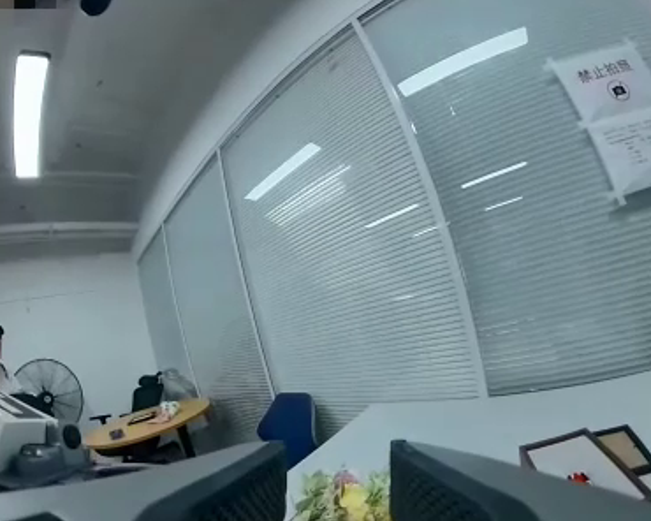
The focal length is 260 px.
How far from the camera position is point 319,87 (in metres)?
1.20

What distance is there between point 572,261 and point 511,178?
0.30 metres

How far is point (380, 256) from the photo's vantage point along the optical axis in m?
0.98

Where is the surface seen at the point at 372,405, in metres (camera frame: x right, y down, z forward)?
(0.186, 0.570, 0.939)

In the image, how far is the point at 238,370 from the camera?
1.58m

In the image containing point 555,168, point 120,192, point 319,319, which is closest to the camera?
point 555,168

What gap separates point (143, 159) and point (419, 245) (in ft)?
10.81

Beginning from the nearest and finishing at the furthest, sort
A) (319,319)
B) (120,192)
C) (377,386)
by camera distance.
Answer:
(377,386) < (319,319) < (120,192)

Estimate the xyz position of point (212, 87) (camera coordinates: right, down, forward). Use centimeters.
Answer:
(-84.3, -133.6, 183.2)

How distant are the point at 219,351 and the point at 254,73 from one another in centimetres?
183.1

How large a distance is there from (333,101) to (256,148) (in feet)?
1.76

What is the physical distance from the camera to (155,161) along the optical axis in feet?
8.17

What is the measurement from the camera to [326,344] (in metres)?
1.13

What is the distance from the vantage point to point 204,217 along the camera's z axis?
1.81 m

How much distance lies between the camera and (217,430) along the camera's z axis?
1849 millimetres

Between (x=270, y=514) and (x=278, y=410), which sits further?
(x=278, y=410)

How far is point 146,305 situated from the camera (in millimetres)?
2801

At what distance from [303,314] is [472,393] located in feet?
2.58

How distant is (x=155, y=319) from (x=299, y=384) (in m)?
2.23

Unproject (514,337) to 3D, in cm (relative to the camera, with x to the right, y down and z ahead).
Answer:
(58.5, 21.5, 68.9)

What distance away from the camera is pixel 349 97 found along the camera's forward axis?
109.3 cm

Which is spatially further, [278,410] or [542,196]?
[278,410]

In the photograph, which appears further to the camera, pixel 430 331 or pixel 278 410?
pixel 278 410
